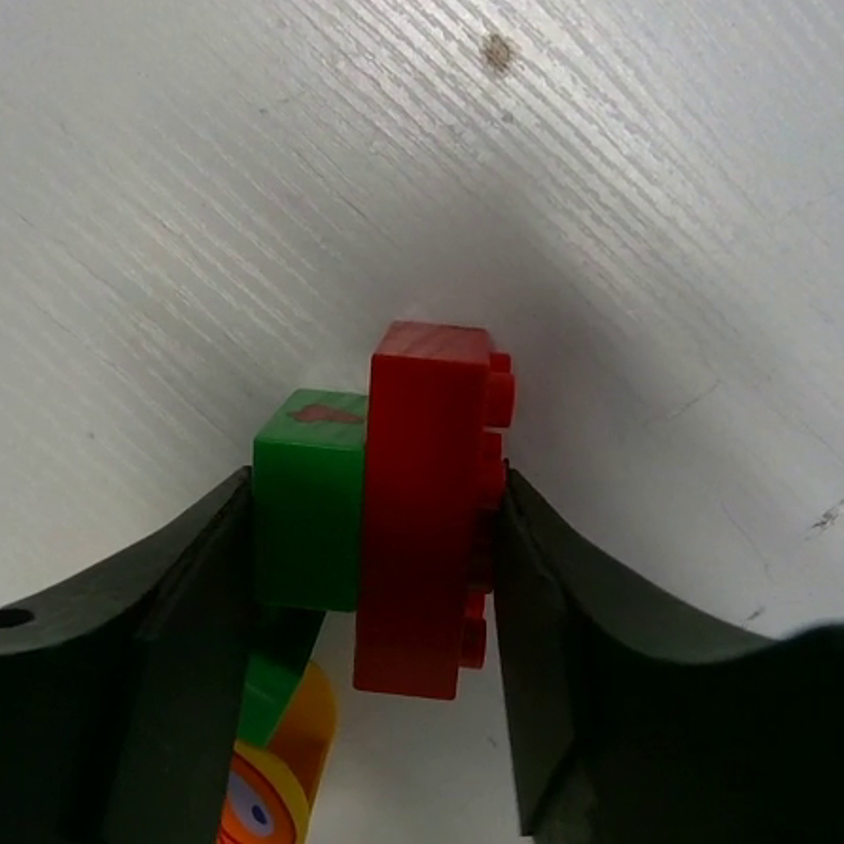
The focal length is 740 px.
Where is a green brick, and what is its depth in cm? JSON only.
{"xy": [307, 504], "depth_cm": 12.7}
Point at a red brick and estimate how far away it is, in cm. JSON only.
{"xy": [430, 523], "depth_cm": 12.5}
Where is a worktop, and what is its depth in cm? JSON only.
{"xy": [89, 163], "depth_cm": 14.5}
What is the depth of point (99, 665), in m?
0.065
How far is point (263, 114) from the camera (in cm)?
14.0
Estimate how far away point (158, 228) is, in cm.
14.8
